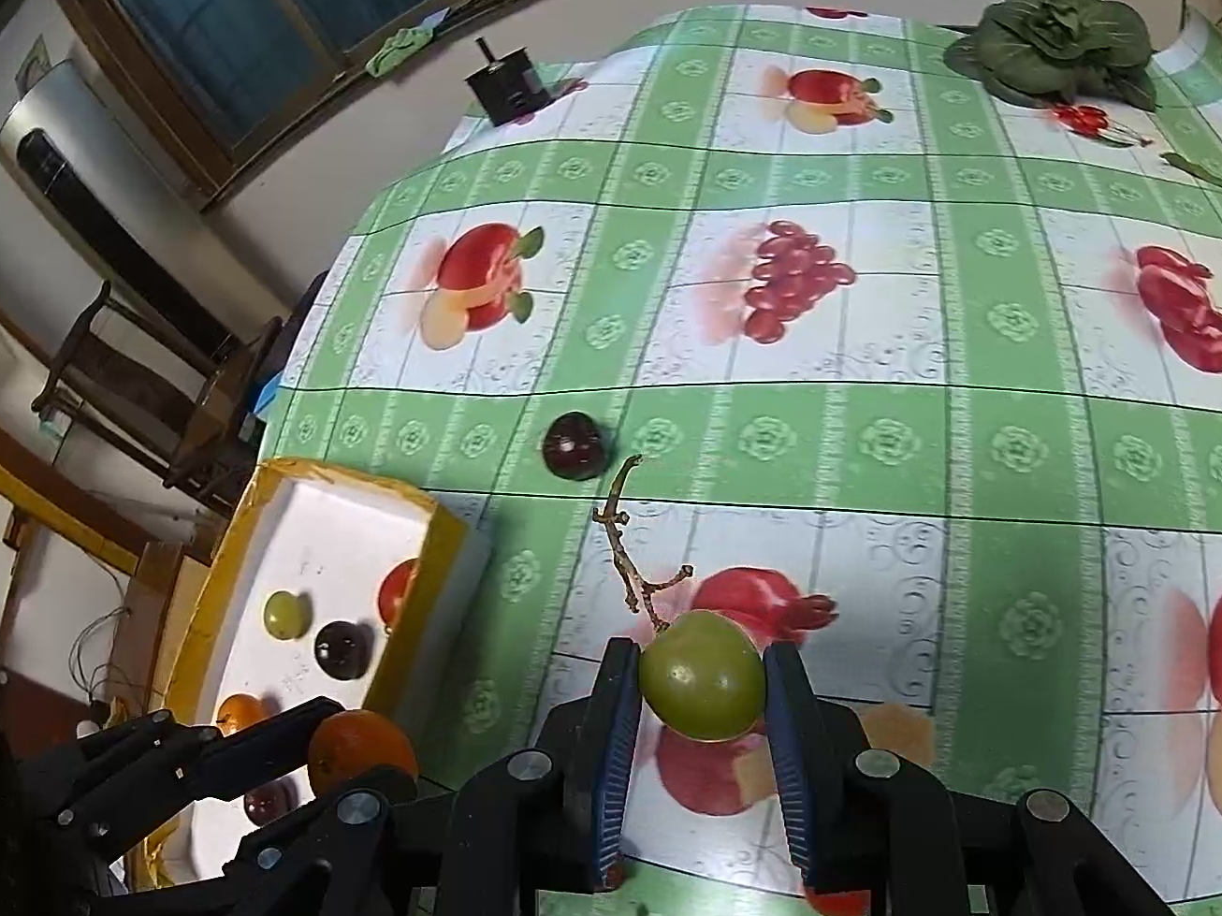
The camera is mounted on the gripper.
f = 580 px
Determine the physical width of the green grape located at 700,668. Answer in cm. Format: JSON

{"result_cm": 2.5}

